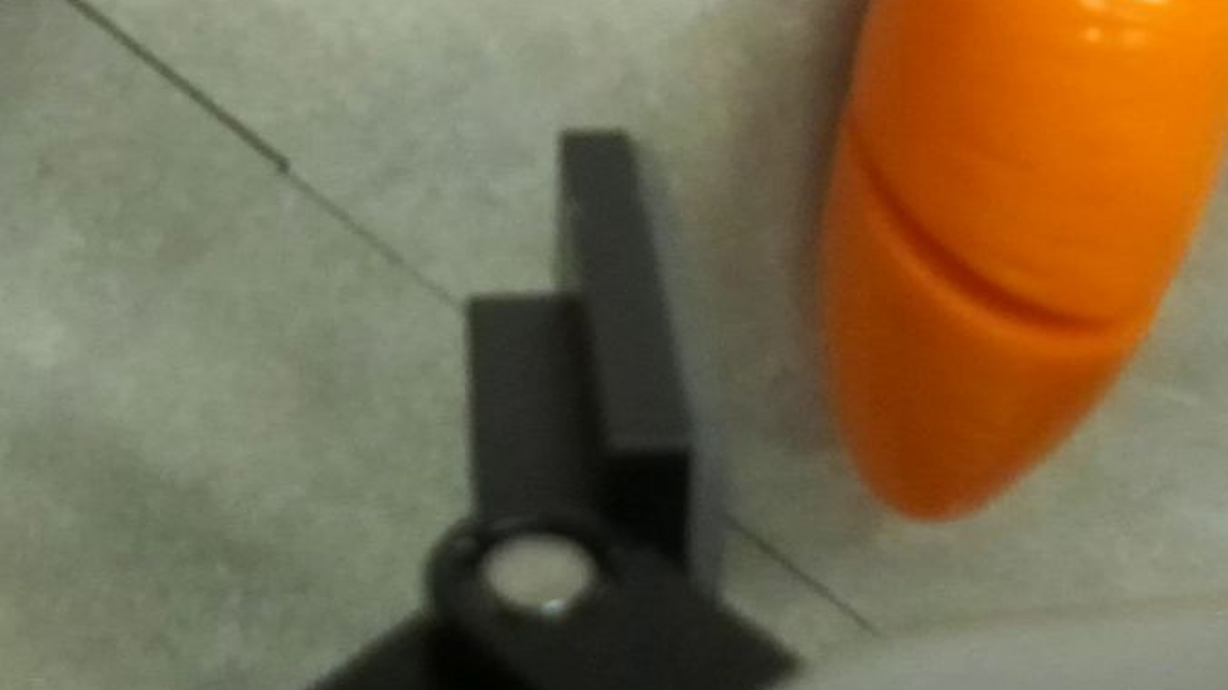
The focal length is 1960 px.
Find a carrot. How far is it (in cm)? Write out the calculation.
Pixel: (1047, 75)
Opposite edges: (851, 85), (1215, 171)
Size in the image = √((1215 − 851)² + (171 − 85)²) = 374 px
Actual size ≈ 3.3 cm
Depth = focal length × actual size / size in the image = 1960 × 3.3 / 374 = 17.3 cm
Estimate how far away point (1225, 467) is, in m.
0.22
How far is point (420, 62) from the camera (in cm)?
20.4
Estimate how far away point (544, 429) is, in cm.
12.5
